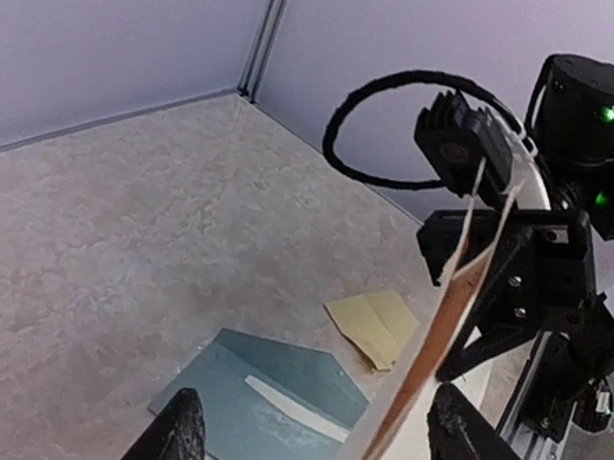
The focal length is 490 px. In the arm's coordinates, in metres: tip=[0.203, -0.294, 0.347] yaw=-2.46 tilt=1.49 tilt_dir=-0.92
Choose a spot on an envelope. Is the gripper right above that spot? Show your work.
Envelope: pixel (268, 395)
Spot straight below the gripper: below the image
Offset right in the image ~ 0.068 m
Offset up in the image ~ 0.211 m
Image right, in the arm's axes = (cos(yaw), sin(yaw)) = (cos(-2.46), sin(-2.46)) = (-0.777, -0.630)
Image up, in the arm's axes = (-sin(yaw), cos(yaw)) = (0.630, -0.777)
Move = offset right * image right + offset up * image up = 0.068 * (-0.777, -0.630) + 0.211 * (0.630, -0.777) = (0.080, -0.207) m
New position = tip + move = (0.203, -0.294) + (0.080, -0.207) = (0.283, -0.501) m
Distance to move = sqrt(0.080**2 + (-0.207)**2) = 0.222 m
Lined up (within 0.02 m)? 0.222 >= 0.02, so no
